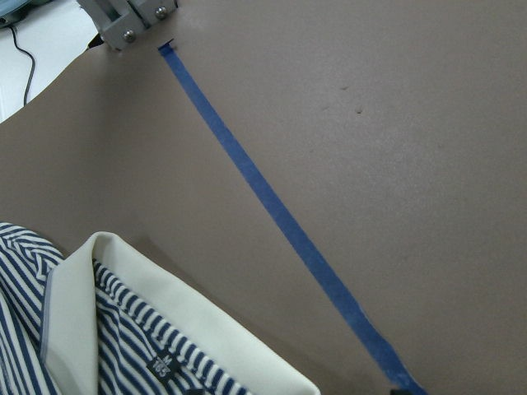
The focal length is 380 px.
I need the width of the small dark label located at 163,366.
0.6 in
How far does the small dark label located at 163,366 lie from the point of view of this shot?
7.7 in
